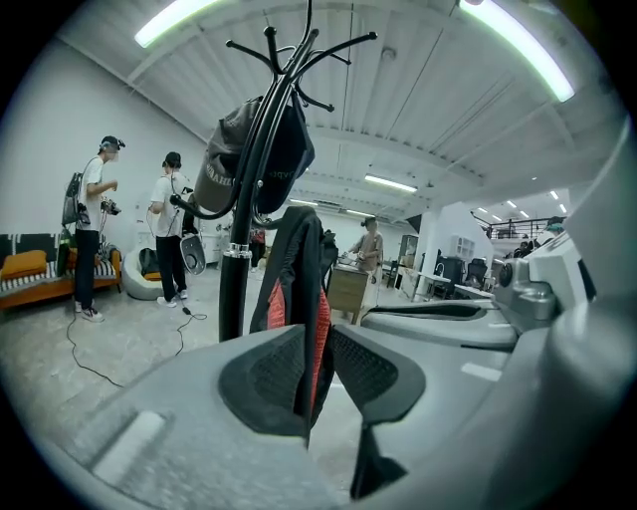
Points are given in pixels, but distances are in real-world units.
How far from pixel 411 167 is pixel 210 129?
425.3 centimetres

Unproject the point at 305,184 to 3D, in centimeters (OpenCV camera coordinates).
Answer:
(-36.4, -209.3, 438.4)

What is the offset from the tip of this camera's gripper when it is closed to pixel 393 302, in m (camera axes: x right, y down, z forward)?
(1.777, 1.105, 3.073)

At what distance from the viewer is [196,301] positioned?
5.350ft

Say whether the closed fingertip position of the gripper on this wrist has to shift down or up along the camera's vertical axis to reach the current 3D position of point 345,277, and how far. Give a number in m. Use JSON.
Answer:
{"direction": "down", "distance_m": 0.270}

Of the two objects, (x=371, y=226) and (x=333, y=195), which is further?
(x=333, y=195)

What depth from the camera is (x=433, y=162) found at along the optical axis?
1973mm

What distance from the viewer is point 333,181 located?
12.930ft

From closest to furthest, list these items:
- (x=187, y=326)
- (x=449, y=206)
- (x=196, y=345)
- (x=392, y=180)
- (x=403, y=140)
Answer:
1. (x=196, y=345)
2. (x=187, y=326)
3. (x=403, y=140)
4. (x=392, y=180)
5. (x=449, y=206)

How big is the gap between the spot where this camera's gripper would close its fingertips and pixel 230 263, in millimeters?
205

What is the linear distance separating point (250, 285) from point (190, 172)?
2.637 m

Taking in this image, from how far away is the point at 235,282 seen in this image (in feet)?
0.799

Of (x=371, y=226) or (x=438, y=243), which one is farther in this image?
(x=438, y=243)

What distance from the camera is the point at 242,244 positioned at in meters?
0.246

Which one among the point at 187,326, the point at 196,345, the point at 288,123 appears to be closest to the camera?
the point at 288,123

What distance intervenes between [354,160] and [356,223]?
1873mm

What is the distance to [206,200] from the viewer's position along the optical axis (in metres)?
0.295

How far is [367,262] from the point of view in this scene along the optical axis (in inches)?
84.98

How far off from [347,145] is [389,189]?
189.4 cm

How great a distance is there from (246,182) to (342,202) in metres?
4.449

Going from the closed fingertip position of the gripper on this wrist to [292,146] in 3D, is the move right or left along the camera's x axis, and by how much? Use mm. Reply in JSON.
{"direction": "left", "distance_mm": 57}

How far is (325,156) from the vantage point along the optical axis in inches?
116.69

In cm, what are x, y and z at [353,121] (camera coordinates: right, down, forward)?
(55.6, -198.4, 180.0)

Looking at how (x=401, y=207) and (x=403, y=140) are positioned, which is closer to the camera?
(x=403, y=140)

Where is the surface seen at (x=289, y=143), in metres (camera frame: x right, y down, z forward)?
(-0.056, -0.219, 0.261)

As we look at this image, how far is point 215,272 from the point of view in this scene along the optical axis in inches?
113.69

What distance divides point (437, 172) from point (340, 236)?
9.626 ft
